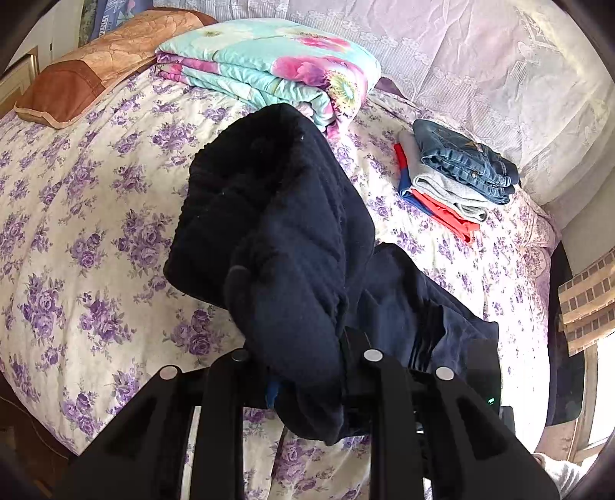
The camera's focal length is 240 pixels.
1. Find the depth of the folded floral quilt at column 268, row 65. [meters]
0.307m
2. If you measured straight from the surface at column 127, row 304 to the surface at column 486, row 126 with a ruler, what would you get? [meters]
0.953m
3. Which is at a greater distance from the camera, the surface at column 336, row 405 or the surface at column 486, row 126?
the surface at column 486, row 126
4. How far does the camera sit from the surface at column 424, row 153? [meters]
0.334m
